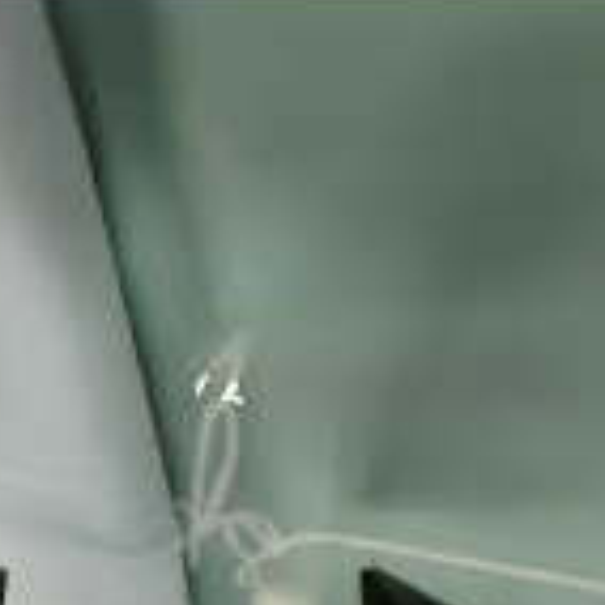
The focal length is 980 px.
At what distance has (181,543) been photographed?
19.4cm

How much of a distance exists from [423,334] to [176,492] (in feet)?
0.215

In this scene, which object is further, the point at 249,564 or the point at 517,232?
the point at 249,564

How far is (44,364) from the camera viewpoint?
7.28 inches

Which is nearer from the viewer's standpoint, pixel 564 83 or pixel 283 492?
pixel 564 83

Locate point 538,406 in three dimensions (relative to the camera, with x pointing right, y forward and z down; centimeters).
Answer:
(3.4, 14.6, 1.5)

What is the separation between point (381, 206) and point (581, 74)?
0.031 m

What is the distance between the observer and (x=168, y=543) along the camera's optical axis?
0.196 metres

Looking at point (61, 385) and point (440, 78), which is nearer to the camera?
point (440, 78)

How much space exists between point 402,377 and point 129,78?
61 mm

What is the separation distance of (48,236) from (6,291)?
18 mm

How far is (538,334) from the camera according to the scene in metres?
0.141

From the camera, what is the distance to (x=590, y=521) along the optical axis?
0.496 feet

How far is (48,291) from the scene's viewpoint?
6.89 inches

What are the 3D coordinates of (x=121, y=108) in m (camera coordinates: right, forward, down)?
(-0.028, 0.151, -0.030)

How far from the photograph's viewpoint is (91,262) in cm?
16.8

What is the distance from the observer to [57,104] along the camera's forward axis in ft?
0.508

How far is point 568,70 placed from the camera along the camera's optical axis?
4.89 inches

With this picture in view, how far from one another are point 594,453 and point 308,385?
0.145ft

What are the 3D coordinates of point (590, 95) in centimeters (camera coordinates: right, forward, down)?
(3.3, 12.4, -2.4)

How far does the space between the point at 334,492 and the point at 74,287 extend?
0.059 m
